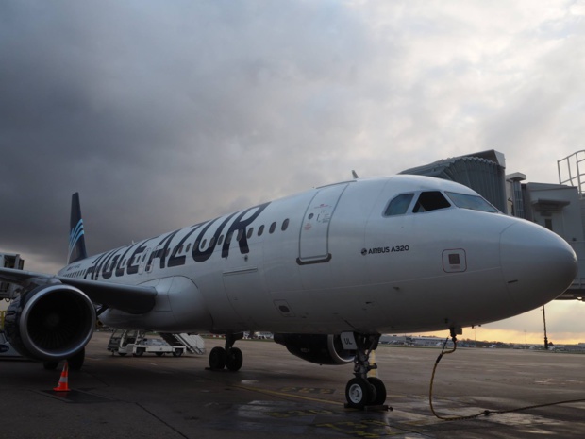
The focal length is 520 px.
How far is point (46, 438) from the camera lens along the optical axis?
18.8 ft

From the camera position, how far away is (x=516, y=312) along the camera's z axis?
6.82 metres

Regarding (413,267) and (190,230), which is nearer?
(413,267)

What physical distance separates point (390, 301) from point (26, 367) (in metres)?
12.3

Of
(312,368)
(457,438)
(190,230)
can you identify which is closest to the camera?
(457,438)

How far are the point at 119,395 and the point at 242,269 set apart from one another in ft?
10.5

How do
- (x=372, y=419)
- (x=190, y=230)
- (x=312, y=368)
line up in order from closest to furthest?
(x=372, y=419)
(x=190, y=230)
(x=312, y=368)

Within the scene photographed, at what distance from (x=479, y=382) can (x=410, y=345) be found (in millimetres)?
66195

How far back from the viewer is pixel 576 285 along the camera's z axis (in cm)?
1141

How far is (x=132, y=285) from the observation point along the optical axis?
13.8 m

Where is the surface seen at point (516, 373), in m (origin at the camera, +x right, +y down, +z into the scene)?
(7.93, 5.44, 18.55)

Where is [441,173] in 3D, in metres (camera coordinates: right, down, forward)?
(3.03, -0.94, 10.67)

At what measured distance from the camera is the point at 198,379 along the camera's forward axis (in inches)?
510

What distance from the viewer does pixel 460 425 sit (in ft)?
23.7

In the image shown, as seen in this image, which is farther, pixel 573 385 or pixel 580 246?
pixel 573 385

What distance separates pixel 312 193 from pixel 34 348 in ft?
19.3

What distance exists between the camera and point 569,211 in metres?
12.7

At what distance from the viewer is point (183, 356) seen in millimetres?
26000

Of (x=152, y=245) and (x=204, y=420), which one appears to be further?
(x=152, y=245)

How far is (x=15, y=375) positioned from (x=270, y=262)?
7704 millimetres

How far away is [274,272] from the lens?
934cm

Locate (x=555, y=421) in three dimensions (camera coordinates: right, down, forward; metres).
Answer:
(3.96, 3.04, 7.90)

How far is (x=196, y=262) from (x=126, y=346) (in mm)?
14431
